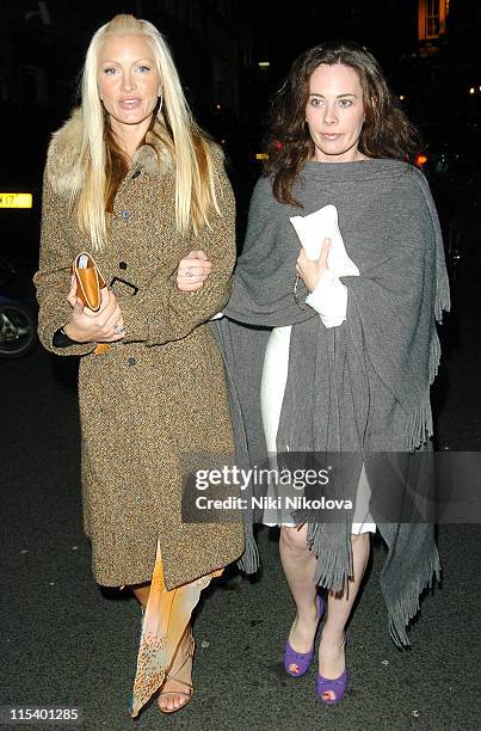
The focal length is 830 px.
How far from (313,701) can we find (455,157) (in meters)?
19.3

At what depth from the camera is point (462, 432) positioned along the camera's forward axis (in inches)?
220

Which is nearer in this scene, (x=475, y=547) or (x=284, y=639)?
(x=284, y=639)

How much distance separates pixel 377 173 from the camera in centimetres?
270

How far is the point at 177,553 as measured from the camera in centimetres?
275

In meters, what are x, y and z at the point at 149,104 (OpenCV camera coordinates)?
(-0.28, -0.80, 2.54)

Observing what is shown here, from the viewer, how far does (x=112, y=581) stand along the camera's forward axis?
279cm

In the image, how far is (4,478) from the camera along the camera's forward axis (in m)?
4.99

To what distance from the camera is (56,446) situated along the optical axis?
5453 mm

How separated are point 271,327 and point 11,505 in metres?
2.34

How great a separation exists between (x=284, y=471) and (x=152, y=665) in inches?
31.5

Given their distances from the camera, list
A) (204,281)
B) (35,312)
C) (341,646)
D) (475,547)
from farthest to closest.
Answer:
(35,312) > (475,547) > (341,646) > (204,281)

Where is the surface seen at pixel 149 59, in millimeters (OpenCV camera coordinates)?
(-273, -920, 2500)

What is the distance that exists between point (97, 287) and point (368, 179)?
3.16ft

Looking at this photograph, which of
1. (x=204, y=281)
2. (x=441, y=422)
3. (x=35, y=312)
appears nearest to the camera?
(x=204, y=281)

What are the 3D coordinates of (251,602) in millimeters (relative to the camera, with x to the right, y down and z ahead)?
(48, 1048, 3680)

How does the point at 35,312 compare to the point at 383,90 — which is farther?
the point at 35,312

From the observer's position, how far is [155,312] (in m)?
2.51

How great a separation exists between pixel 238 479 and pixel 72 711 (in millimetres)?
1003

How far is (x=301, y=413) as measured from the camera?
2.85m

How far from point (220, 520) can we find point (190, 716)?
0.73 meters

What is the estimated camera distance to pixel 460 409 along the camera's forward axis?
19.9 ft

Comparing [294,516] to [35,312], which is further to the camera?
[35,312]
